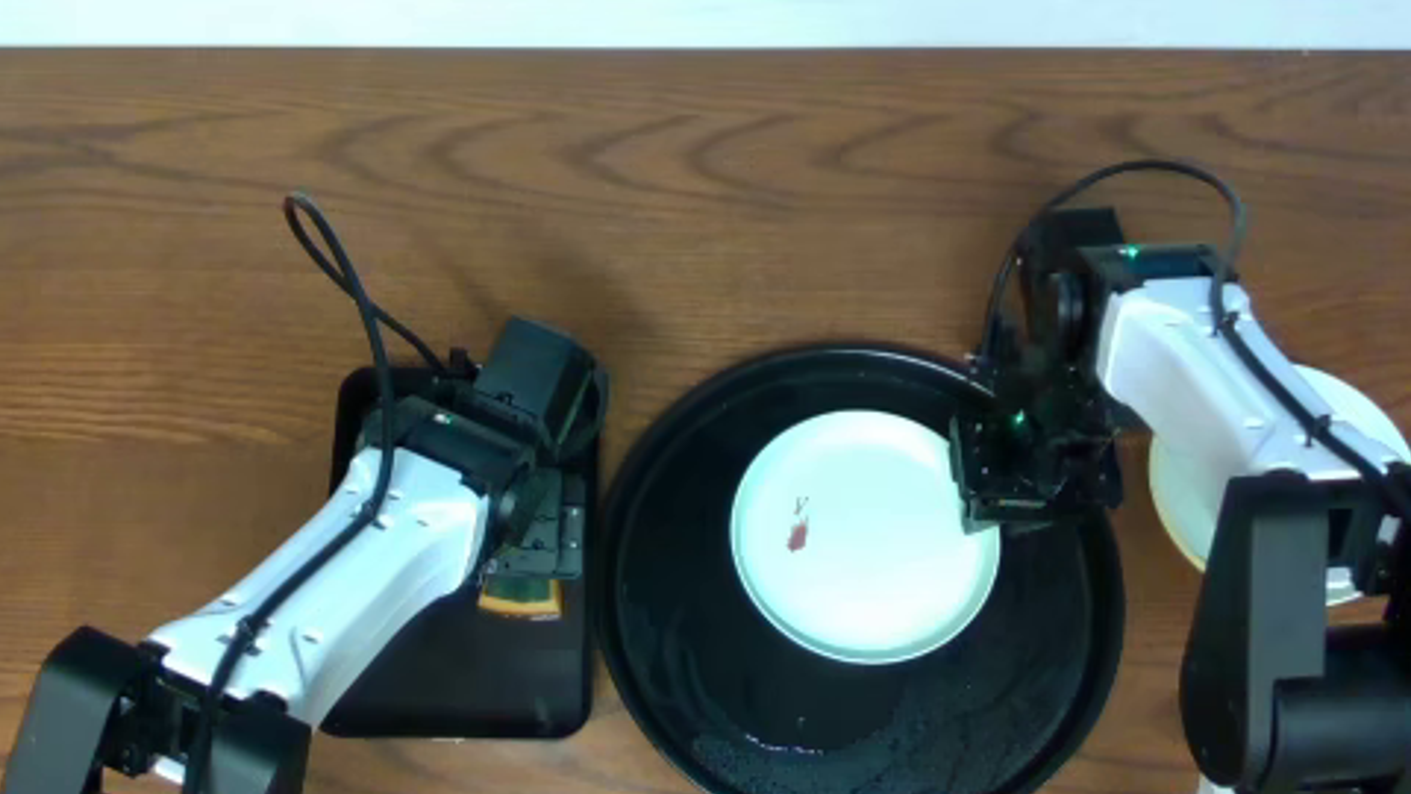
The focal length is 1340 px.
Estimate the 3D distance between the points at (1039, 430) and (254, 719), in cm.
51.5
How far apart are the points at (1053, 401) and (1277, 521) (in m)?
0.277
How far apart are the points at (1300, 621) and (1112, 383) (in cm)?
20.1
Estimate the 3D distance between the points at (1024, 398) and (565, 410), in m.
0.288
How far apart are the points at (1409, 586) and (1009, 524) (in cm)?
38.4
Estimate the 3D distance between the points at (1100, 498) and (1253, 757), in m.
0.344
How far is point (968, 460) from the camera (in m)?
0.838
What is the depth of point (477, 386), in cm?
69.4
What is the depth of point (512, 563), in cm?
81.2
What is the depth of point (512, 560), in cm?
81.2
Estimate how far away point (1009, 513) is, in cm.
84.4
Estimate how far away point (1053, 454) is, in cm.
79.4
